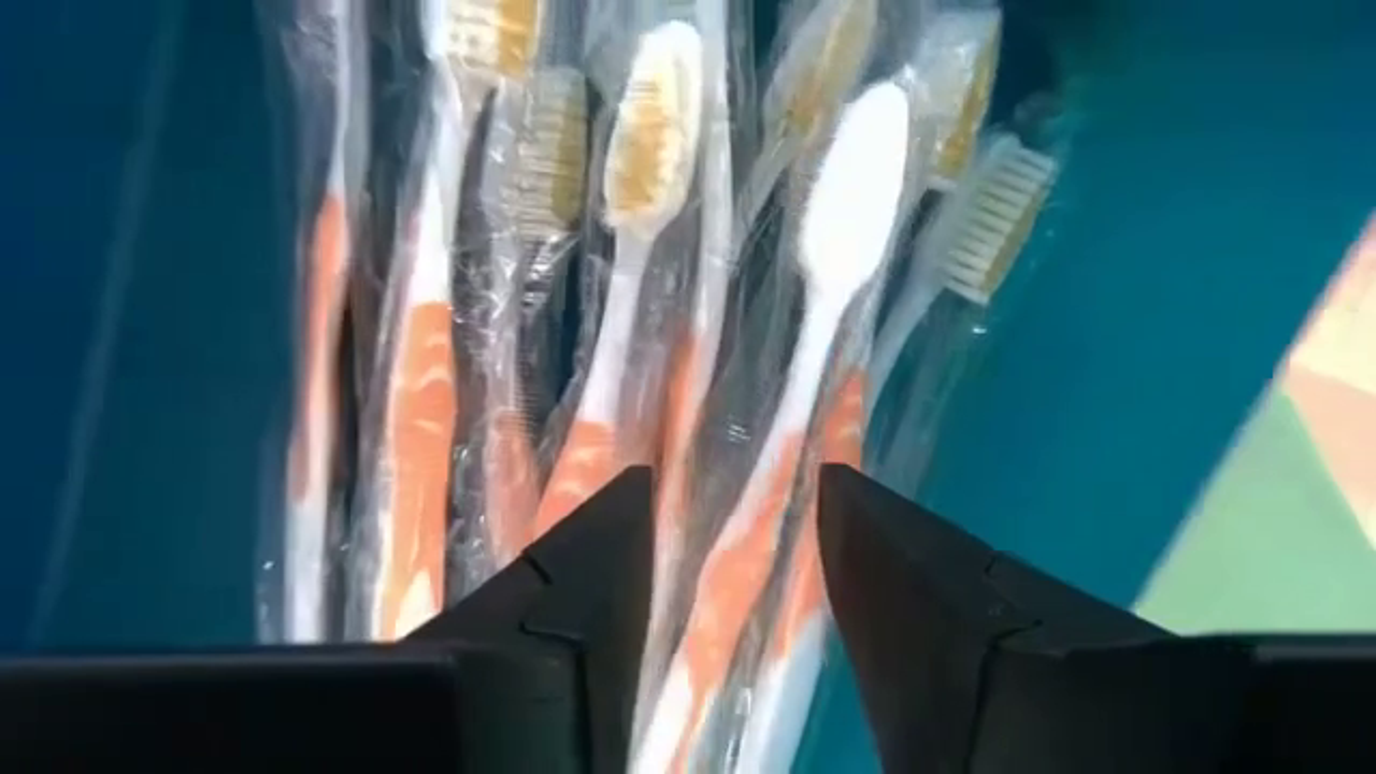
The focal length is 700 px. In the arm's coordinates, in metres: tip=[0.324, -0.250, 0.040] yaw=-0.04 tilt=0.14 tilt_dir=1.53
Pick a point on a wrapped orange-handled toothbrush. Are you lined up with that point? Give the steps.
Wrapped orange-handled toothbrush: pixel (800, 388)
Where the gripper would land: (747, 470)
Offset right in the image ≈ 0.008 m
Offset up in the image ≈ 0.015 m
Image right, in the arm's axes = (cos(yaw), sin(yaw)) = (cos(-0.04), sin(-0.04)) = (0.999, -0.040)
Image up, in the arm's axes = (-sin(yaw), cos(yaw)) = (0.040, 0.999)
Move = offset right × image right + offset up × image up = 0.008 × (0.999, -0.040) + 0.015 × (0.040, 0.999) = (0.009, 0.015) m
New position = tip + move = (0.324, -0.250) + (0.009, 0.015) = (0.333, -0.235) m
Distance to move = √(0.009² + 0.015²) = 0.017 m
Lined up (within 0.02 m)? 0.017 < 0.02, so yes
